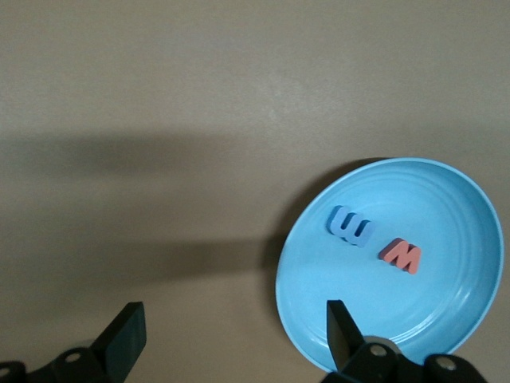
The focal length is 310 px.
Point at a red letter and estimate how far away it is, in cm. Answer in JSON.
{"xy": [399, 255], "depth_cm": 26.1}
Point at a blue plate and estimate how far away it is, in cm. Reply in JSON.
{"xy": [445, 318], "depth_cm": 28.1}
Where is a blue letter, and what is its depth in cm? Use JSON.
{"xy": [351, 227], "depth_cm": 25.3}
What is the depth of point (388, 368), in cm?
9.5
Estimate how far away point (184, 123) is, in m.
0.229
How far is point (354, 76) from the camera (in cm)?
23.8
